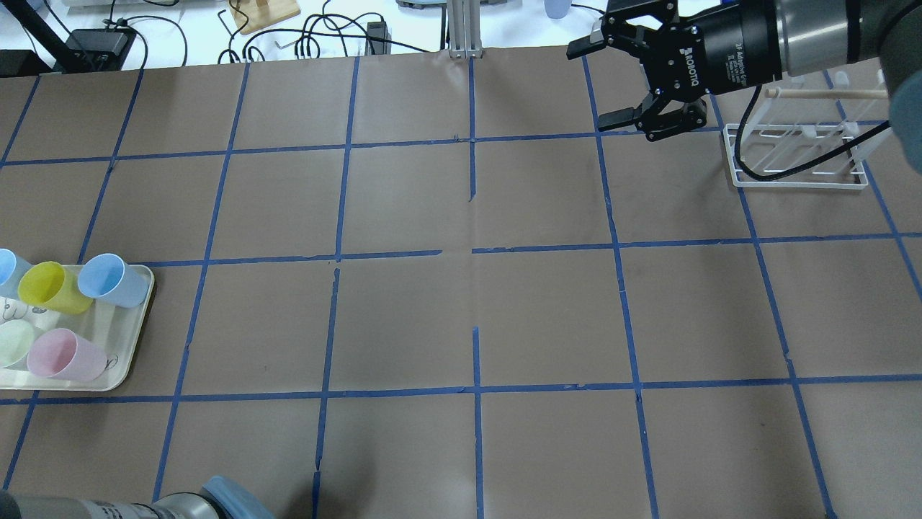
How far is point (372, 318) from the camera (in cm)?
84.1
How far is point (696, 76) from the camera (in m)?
0.46
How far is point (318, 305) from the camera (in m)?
0.86
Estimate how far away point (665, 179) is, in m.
0.92
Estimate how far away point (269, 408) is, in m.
0.79
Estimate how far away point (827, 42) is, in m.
0.39
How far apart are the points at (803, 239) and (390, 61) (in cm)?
86.7
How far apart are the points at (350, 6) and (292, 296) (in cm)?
81.5
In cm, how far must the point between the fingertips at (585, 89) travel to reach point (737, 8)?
14.8
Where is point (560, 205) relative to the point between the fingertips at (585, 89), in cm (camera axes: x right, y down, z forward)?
4.9, 7.8, 39.3
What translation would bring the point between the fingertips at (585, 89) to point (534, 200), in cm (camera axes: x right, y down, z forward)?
0.3, 6.7, 40.0
